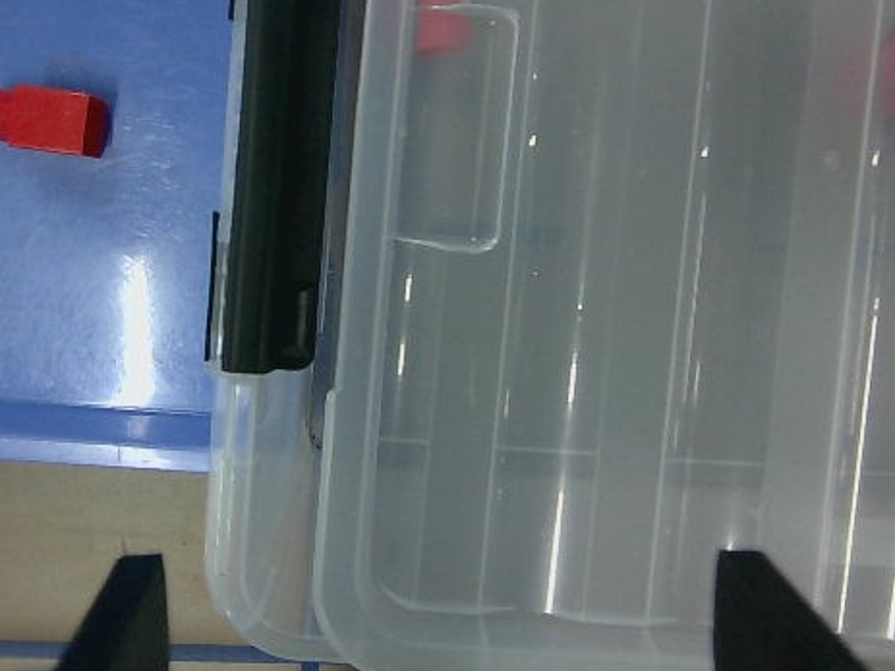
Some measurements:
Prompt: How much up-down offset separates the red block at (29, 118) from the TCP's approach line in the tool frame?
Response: up 87 mm

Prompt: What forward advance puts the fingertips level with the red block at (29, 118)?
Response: 295 mm

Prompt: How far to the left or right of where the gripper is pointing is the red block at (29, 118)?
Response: left 185 mm

